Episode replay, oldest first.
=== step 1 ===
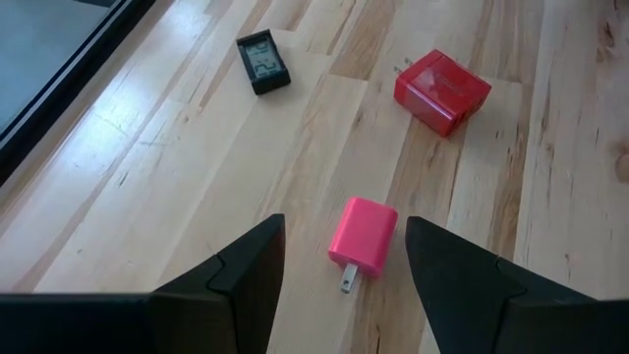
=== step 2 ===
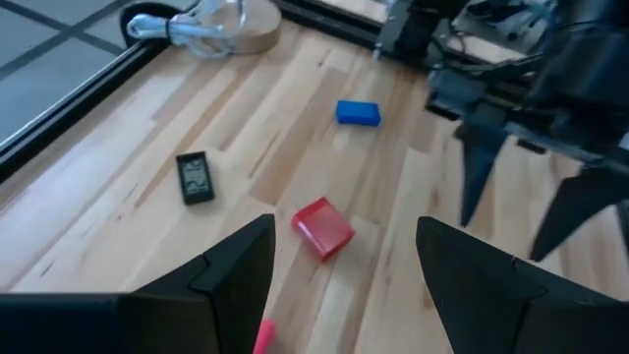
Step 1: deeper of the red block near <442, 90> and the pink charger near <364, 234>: the red block
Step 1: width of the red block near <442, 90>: 6.0 centimetres
